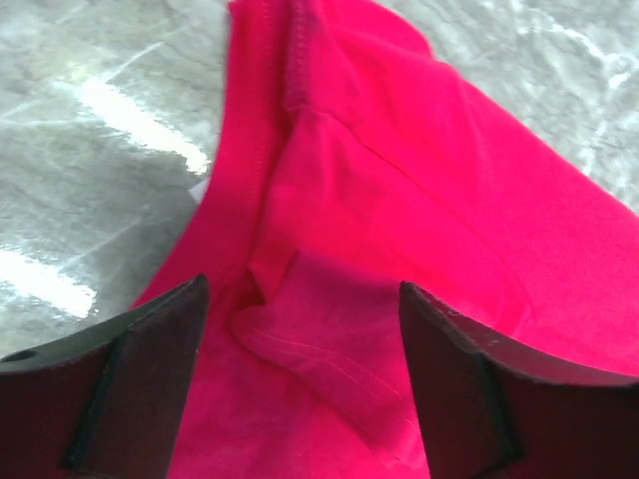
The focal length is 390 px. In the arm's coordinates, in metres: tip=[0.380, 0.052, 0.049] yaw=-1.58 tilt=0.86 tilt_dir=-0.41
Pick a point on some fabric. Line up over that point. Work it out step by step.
Fabric: pixel (369, 174)
Going straight down, the gripper lands at: (296, 284)
Offset right in the picture ≈ 0.043 m
Offset up in the picture ≈ 0.046 m
Picture right, in the arm's axes = (cos(yaw), sin(yaw)) = (cos(-1.58), sin(-1.58)) = (-0.009, -1.000)
Picture up, in the arm's axes = (-sin(yaw), cos(yaw)) = (1.000, -0.009)
Move = offset right * picture right + offset up * picture up = 0.043 * (-0.009, -1.000) + 0.046 * (1.000, -0.009) = (0.046, -0.043) m
Goal = tip + move = (0.380, 0.052) + (0.046, -0.043) = (0.426, 0.009) m
Length of the move = sqrt(0.046^2 + (-0.043)^2) = 0.063 m
Lined up already (within 0.02 m)? 0.063 >= 0.02, so no
